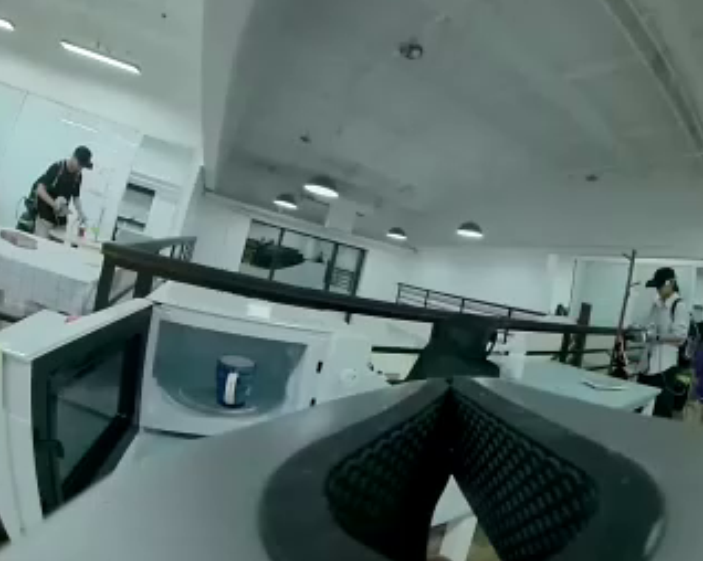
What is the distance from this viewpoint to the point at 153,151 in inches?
183.55

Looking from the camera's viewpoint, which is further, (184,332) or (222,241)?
(222,241)

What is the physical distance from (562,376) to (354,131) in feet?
13.708

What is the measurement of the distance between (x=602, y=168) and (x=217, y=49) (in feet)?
16.712

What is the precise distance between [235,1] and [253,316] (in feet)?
4.810

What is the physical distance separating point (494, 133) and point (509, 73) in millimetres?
1171

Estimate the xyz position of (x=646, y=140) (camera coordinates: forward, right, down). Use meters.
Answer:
(2.914, 3.707, -1.714)

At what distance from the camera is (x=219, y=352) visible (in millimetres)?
700

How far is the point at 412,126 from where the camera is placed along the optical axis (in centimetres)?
414.8

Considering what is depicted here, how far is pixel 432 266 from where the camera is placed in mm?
6047

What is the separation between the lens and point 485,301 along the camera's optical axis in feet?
19.025

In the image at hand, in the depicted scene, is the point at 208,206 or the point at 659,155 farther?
the point at 208,206

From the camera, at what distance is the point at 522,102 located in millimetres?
3098

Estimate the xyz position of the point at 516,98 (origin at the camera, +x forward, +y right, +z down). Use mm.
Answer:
(3067, 1797, -2055)

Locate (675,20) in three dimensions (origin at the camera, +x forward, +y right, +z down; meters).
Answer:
(1.218, 2.292, -1.876)

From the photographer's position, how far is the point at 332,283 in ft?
20.019

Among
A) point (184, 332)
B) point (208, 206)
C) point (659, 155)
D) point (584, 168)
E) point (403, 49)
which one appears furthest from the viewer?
point (208, 206)

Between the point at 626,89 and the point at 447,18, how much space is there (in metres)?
2.041

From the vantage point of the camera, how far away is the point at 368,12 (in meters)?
2.448

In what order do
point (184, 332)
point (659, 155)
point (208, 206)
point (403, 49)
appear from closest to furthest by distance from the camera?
point (184, 332) < point (403, 49) < point (659, 155) < point (208, 206)

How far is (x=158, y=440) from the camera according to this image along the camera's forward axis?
1.917ft

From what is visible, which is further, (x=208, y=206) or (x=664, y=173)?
(x=208, y=206)

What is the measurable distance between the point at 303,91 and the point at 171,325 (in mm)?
4030
